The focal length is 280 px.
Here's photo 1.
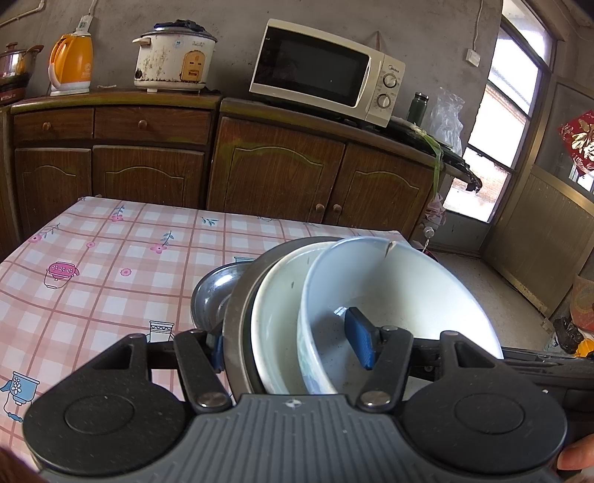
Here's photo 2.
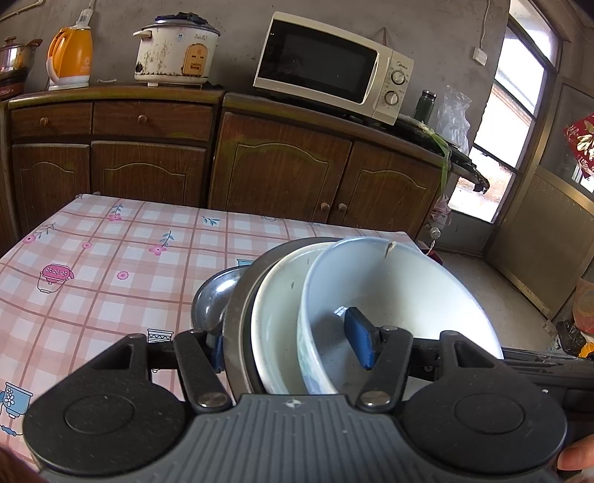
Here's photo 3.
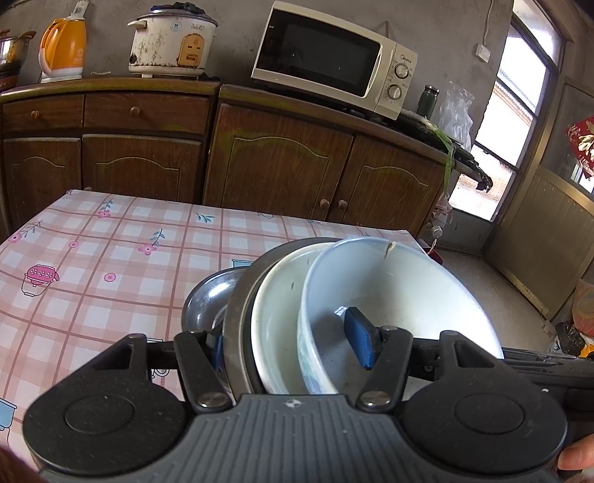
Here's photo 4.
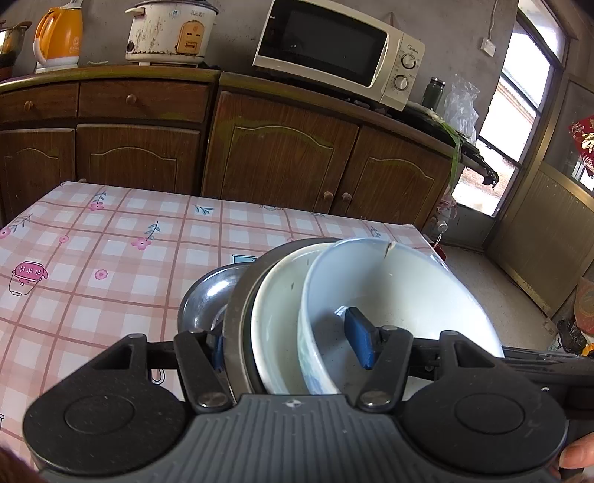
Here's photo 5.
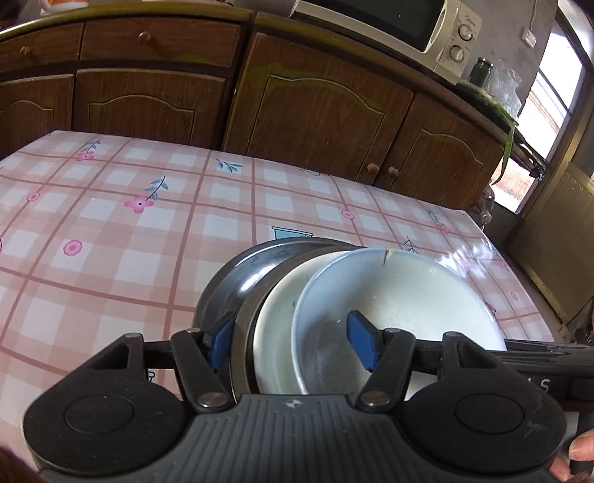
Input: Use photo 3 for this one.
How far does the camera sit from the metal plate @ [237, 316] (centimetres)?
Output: 11.2
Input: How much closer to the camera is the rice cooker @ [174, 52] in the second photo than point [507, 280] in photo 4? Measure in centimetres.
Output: 113.1
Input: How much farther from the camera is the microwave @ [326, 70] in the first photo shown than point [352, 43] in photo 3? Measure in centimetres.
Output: 9.4
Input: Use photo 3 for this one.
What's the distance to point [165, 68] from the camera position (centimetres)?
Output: 60.2
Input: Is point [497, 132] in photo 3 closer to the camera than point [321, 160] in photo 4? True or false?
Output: False.
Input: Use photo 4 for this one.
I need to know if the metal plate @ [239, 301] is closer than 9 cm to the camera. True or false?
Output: False.
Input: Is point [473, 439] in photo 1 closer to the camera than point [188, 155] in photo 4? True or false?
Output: True.
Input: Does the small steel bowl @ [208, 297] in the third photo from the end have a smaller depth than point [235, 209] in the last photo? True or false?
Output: False.
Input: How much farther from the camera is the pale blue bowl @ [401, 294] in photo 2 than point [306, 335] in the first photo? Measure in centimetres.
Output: 6.9
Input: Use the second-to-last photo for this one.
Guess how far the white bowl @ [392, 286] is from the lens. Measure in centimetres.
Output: 16.5
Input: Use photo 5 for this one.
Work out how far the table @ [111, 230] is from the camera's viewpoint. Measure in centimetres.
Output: 21.2
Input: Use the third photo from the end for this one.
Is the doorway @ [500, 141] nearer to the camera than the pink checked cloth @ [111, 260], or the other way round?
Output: pink checked cloth
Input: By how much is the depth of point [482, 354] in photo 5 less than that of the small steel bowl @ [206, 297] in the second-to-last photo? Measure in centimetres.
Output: 23.9
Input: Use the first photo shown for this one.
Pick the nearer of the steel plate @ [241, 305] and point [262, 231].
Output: steel plate @ [241, 305]
